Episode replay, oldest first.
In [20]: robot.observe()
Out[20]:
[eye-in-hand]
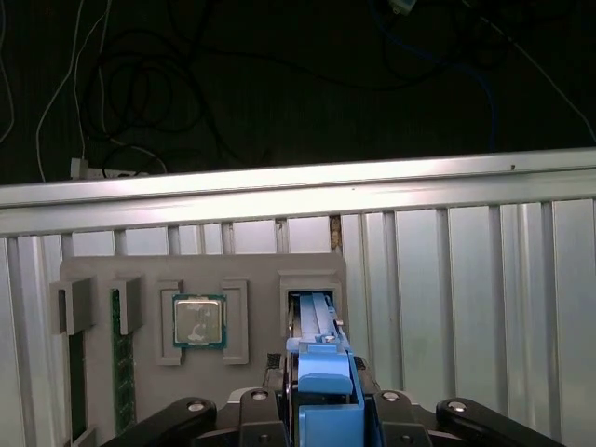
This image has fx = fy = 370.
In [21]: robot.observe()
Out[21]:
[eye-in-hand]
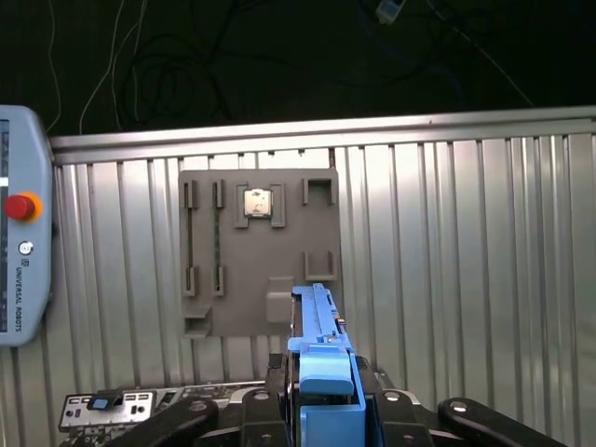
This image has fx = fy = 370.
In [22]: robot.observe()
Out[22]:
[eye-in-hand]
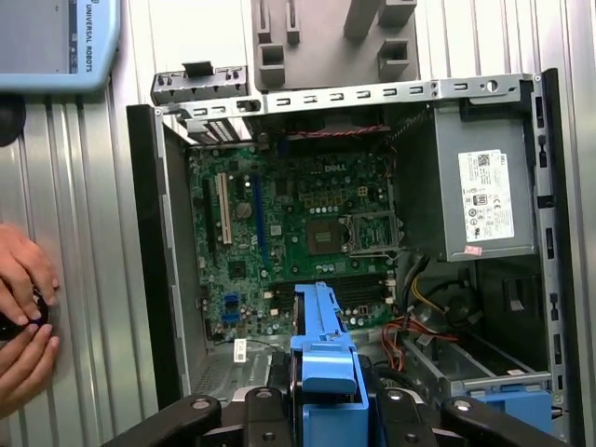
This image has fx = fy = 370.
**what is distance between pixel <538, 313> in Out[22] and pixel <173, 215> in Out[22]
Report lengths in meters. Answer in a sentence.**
I get 0.329 m.

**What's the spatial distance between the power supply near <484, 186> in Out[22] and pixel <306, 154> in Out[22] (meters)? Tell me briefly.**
About 0.211 m.

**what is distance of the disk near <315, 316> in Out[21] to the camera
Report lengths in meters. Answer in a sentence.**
It's 0.183 m away.

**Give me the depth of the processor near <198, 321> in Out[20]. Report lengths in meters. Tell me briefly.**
Somewhere near 0.253 m.

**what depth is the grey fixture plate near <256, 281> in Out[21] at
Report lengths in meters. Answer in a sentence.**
The camera is 0.481 m from the grey fixture plate near <256, 281> in Out[21].

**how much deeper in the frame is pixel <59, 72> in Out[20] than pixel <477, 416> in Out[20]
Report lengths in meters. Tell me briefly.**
About 1.001 m.

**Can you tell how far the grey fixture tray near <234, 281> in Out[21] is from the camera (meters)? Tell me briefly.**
About 0.480 m.

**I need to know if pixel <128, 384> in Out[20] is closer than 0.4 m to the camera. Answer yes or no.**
yes

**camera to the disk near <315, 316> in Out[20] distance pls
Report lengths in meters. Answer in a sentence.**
I'd estimate 0.186 m.

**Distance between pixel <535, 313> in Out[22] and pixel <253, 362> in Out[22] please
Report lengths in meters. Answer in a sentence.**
That's roughly 0.292 m.

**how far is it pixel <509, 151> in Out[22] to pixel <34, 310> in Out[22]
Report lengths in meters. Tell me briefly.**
Estimated: 0.540 m.

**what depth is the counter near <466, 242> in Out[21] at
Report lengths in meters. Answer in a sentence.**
It's roughly 0.495 m from the lens.

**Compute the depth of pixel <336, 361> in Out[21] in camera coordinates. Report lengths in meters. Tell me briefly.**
0.122 m.

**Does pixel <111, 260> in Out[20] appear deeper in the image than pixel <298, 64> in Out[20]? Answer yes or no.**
no

